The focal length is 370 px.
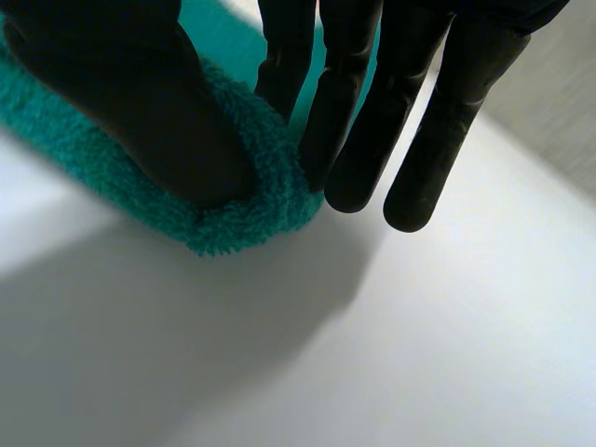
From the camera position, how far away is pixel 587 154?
1.694 ft
